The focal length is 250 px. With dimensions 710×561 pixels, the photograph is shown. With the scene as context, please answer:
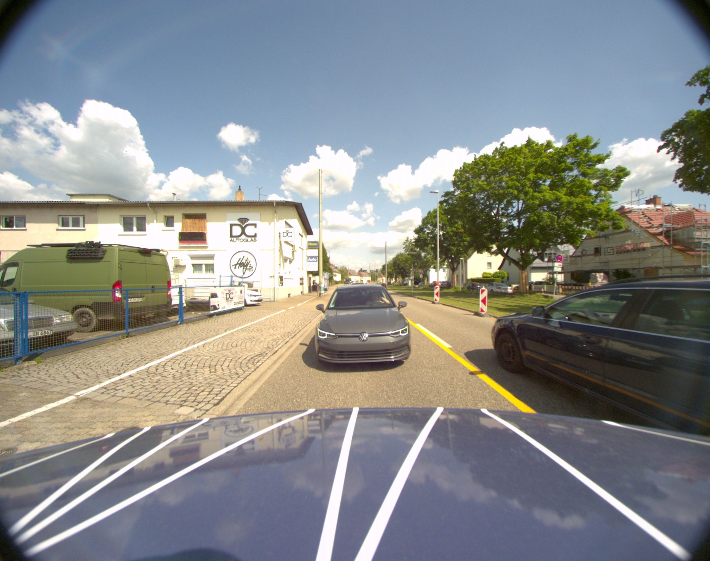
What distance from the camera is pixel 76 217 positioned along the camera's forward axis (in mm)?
18404

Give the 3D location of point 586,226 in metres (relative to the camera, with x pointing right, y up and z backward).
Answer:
(20.51, 5.11, -22.28)

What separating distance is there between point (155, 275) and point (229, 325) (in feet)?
9.50

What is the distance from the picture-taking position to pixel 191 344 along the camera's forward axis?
649cm

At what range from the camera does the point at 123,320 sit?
632cm

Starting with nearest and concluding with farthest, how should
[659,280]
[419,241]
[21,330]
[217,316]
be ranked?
1. [21,330]
2. [217,316]
3. [659,280]
4. [419,241]

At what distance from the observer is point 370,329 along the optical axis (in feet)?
14.2

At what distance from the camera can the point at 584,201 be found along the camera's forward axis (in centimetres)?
1868

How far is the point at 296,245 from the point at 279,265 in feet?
19.2

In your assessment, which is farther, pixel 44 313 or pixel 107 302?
pixel 107 302

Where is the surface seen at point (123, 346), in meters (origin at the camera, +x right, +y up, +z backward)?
(-5.84, -1.58, -6.26)

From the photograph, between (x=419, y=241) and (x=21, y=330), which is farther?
(x=419, y=241)

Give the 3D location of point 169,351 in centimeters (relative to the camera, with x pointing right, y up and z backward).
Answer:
(-438, -159, -585)

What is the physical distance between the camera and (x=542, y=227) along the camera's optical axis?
19909 mm

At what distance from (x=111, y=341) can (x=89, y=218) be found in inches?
739

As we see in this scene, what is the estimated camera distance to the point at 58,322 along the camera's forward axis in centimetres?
548

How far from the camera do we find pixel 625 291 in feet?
70.4

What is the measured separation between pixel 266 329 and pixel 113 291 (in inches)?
168

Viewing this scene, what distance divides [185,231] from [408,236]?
4694 centimetres

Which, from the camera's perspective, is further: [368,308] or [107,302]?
[107,302]

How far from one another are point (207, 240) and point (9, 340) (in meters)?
15.0

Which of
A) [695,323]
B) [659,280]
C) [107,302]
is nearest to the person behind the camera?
[695,323]

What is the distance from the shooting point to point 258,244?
59.7 ft
